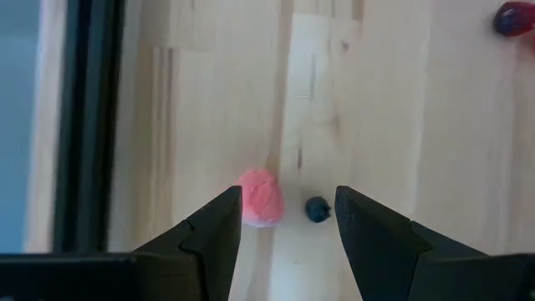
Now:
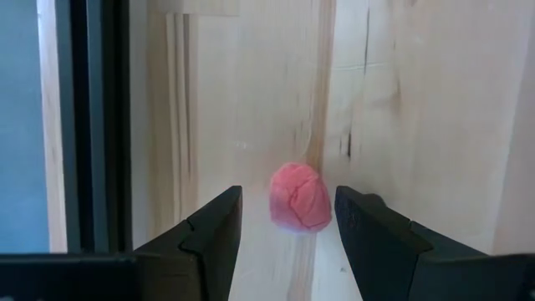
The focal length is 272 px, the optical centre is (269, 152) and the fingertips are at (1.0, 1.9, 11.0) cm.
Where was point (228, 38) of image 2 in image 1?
[205, 68]
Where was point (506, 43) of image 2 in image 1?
[411, 86]
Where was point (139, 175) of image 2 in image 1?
[122, 177]
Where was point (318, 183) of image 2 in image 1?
[273, 185]
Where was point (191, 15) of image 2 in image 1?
[174, 49]
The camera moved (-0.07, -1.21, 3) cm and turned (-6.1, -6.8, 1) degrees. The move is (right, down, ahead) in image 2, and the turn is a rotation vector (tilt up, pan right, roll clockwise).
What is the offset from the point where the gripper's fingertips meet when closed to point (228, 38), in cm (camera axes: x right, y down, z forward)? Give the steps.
In image 1: (205, 68)
Lens distortion: small
With the camera's turn undone = (205, 68) rotated by (6.1, 6.8, -1) degrees = (235, 38)
Shift in x = 235 - 228 = 7 px, too small to triangulate
Estimated depth: about 12.7 cm
Right of the camera = (x - centre x) * depth / focal length = (228 - 269) * 12.7 / 272 = -1.9 cm
Down from the camera = (y - centre y) * depth / focal length = (38 - 152) * 12.7 / 272 = -5.3 cm
From the fingertips = (right, down, depth) - fingertips = (-1.9, -5.3, 12.7) - (1.0, 1.9, 11.0) = (-2.9, -7.2, 1.7) cm
Between the fingers? no
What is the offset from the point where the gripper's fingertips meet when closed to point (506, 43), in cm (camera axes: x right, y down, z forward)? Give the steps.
In image 1: (411, 86)
Lens distortion: small
With the camera's turn undone = (411, 86) rotated by (6.1, 6.8, -1) degrees = (459, 45)
Shift in x = 459 - 506 = -47 px
Pixels from centre = 459 - 269 = 190 px
Depth = (focal length * move right - pixels from centre * move ahead) / shift = (272 * (-0.07) - 190 * 3) / (-47) = (-19.04 - 570) / (-47) = -589.04 / (-47) = 12.5 cm
Right of the camera = (x - centre x) * depth / focal length = (506 - 269) * 12.5 / 272 = 10.9 cm
Down from the camera = (y - centre y) * depth / focal length = (43 - 152) * 12.5 / 272 = -5.0 cm
From the fingertips = (right, down, depth) - fingertips = (10.9, -5.0, 12.5) - (1.0, 1.9, 11.0) = (9.9, -6.9, 1.5) cm
Between the fingers? no
